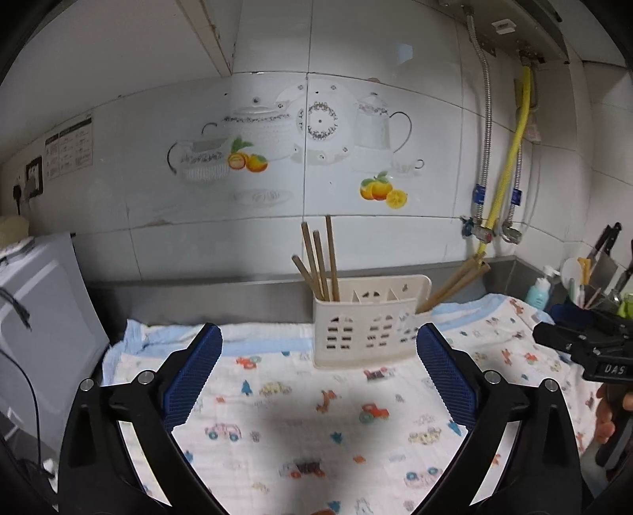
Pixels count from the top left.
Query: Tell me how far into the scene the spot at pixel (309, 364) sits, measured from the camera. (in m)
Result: 0.390 m
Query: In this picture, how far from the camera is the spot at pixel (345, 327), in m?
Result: 0.343 m
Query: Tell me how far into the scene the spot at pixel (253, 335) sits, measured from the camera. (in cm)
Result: 42.4 cm
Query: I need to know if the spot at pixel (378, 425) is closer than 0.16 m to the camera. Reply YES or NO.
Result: NO
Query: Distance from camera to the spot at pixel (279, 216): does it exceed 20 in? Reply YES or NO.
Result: NO
